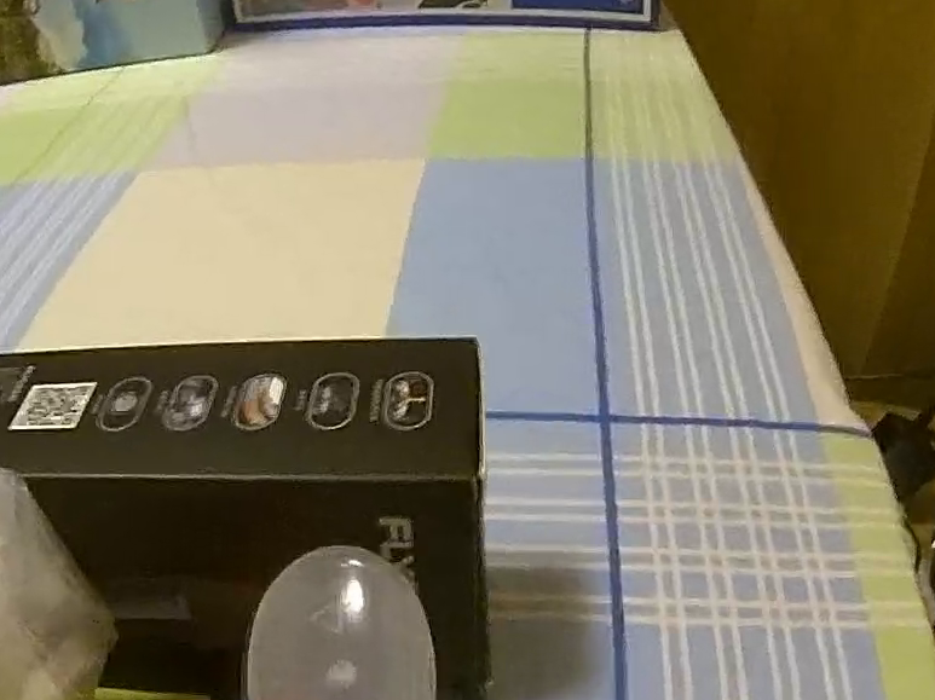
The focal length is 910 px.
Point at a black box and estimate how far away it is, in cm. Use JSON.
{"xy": [185, 468], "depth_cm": 17.5}
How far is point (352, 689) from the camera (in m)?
0.13
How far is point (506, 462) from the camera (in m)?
0.27
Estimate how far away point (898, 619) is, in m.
0.22
